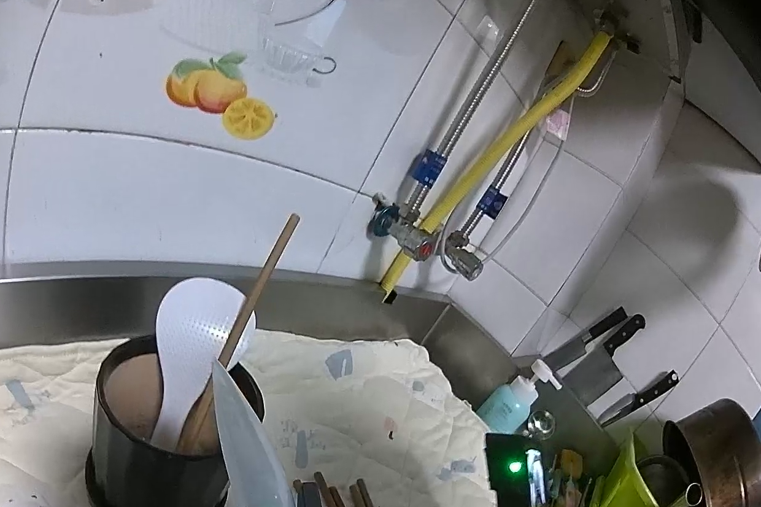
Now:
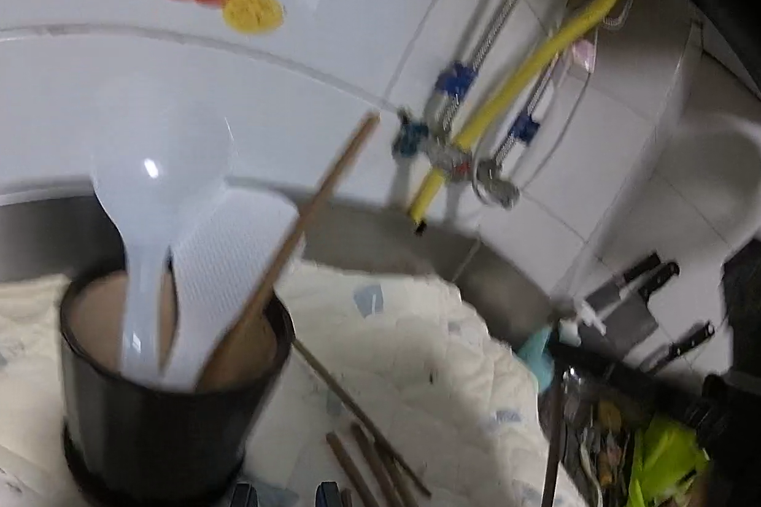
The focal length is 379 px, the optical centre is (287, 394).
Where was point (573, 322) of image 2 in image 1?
[529, 380]
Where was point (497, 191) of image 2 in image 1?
[463, 262]
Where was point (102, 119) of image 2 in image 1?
[121, 212]
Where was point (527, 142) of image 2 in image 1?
[494, 215]
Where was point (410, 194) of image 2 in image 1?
[382, 267]
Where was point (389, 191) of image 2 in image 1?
[363, 265]
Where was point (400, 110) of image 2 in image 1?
[375, 196]
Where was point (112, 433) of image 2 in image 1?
[133, 476]
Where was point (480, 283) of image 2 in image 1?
[449, 342]
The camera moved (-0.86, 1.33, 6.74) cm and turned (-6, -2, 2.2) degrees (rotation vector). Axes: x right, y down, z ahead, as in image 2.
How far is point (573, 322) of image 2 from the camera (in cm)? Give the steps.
Same point in image 1: (529, 380)
Lens distortion: too large to triangulate
Estimated depth: about 40.5 cm
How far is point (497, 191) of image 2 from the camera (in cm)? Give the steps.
Same point in image 1: (463, 262)
Lens distortion: too large to triangulate
Estimated depth: about 35.8 cm
